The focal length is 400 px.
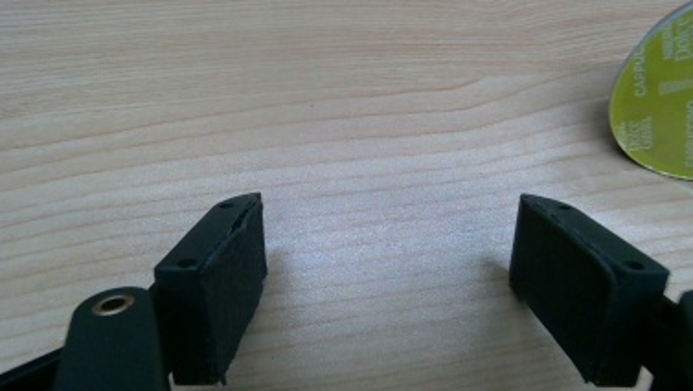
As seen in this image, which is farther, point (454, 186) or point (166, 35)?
point (166, 35)

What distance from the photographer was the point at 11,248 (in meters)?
0.111

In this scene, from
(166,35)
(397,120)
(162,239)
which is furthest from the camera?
(166,35)

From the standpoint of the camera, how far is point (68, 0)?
0.167 metres

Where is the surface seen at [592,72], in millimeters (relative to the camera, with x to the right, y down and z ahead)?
(90, -45, 144)

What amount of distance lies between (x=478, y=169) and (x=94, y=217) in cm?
11.5

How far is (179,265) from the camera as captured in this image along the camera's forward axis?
0.065m

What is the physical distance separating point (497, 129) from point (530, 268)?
0.063 m

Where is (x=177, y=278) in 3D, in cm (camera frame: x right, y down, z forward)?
(-2.7, 1.3, 6.3)

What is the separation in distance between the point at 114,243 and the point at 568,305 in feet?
0.369

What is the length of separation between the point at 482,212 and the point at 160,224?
0.305 ft

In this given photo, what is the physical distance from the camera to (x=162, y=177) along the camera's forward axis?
12.3 centimetres

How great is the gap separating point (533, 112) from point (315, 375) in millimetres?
108

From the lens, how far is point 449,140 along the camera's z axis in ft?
0.422

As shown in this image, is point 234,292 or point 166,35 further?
point 166,35

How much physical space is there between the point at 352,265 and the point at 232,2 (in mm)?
124

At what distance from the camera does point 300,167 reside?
12.4 centimetres

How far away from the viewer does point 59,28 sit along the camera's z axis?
0.159 metres

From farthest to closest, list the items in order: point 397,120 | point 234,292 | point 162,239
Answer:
point 397,120
point 162,239
point 234,292

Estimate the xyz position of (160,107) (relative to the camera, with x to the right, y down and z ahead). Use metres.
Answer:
(-0.063, -0.030, 0.137)

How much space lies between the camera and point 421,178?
0.399ft

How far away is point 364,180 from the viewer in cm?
12.1

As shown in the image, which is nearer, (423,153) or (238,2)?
(423,153)
